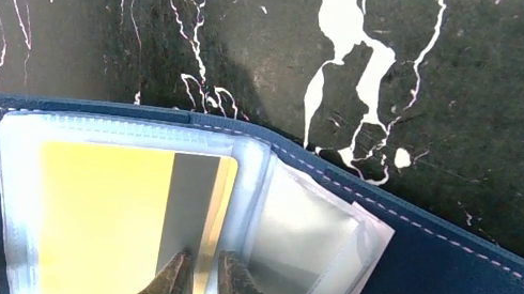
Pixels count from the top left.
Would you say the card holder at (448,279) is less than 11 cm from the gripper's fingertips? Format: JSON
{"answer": true}

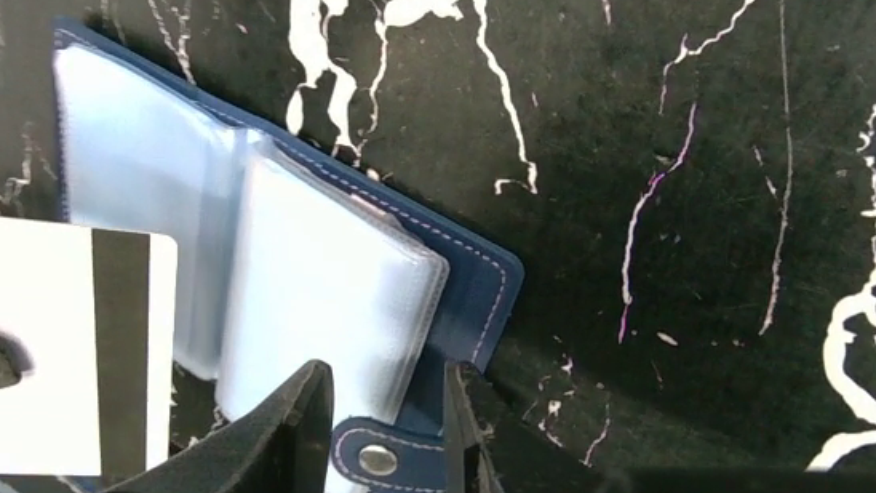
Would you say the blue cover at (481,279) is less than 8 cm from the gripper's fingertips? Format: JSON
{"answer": true}

